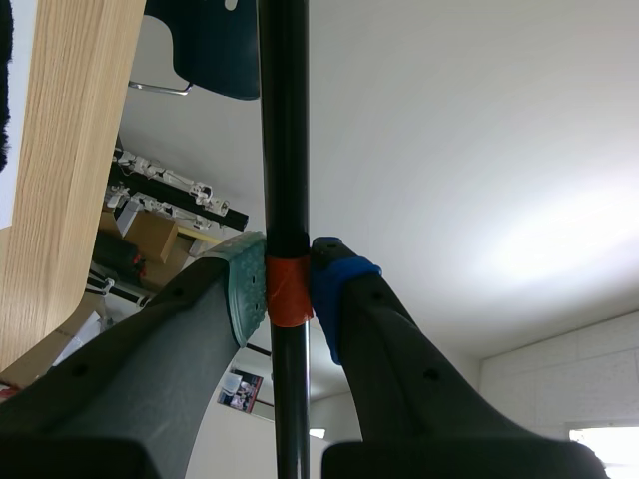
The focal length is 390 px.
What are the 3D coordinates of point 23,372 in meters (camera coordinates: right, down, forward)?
(-1.308, 0.587, 1.667)

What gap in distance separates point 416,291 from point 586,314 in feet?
2.66

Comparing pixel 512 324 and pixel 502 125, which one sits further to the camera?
pixel 512 324

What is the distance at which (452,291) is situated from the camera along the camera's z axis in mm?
2061

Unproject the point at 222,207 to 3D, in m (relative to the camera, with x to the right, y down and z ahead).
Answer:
(-0.462, -0.135, 1.744)

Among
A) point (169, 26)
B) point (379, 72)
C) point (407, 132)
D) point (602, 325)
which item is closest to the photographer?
point (169, 26)

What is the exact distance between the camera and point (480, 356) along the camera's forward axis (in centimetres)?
264.5

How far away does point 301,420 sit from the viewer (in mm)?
135

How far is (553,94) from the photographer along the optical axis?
3.480 feet

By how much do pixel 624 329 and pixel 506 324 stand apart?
22.50 inches

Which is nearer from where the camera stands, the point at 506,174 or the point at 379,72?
the point at 379,72

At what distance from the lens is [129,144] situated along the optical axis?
181.9cm

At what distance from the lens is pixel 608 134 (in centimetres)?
110.3

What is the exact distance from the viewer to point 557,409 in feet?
6.10

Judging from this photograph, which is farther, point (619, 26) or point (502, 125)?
point (502, 125)

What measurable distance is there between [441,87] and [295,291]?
46.20 inches

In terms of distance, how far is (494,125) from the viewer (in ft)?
3.90

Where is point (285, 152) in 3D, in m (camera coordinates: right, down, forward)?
(-0.011, -0.023, 0.104)

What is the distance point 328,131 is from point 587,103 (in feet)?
2.58

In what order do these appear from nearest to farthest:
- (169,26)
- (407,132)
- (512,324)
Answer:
(169,26) → (407,132) → (512,324)

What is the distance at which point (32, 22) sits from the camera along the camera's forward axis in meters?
0.20

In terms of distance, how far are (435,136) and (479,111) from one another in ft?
0.54

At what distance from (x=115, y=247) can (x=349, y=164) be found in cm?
135.1
